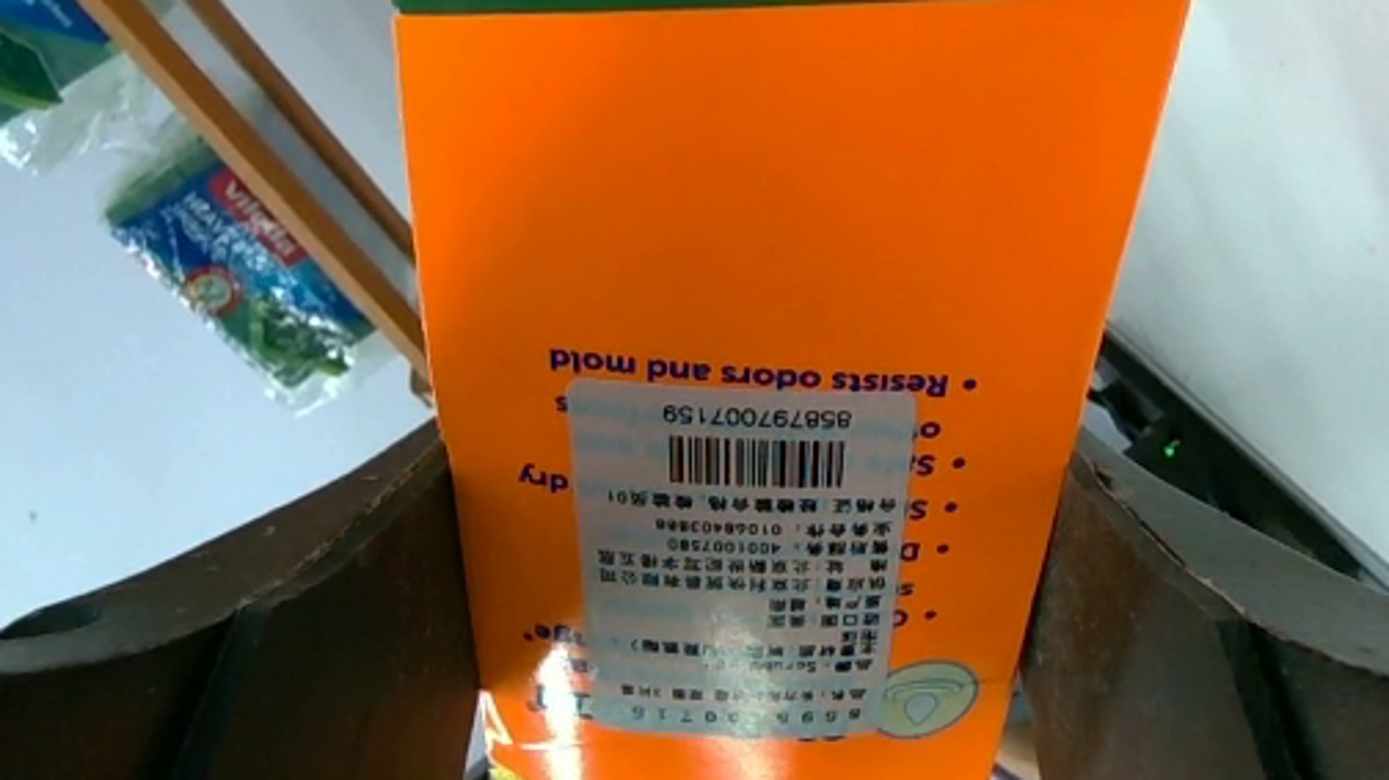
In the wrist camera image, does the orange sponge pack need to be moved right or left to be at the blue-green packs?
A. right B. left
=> B
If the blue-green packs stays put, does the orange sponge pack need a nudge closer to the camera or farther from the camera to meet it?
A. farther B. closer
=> A
